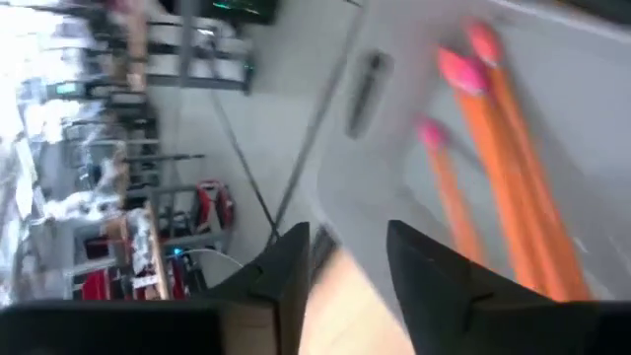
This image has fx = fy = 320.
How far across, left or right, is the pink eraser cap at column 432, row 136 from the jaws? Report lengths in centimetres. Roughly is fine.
right: 7
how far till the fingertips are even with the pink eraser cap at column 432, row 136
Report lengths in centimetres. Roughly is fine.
11
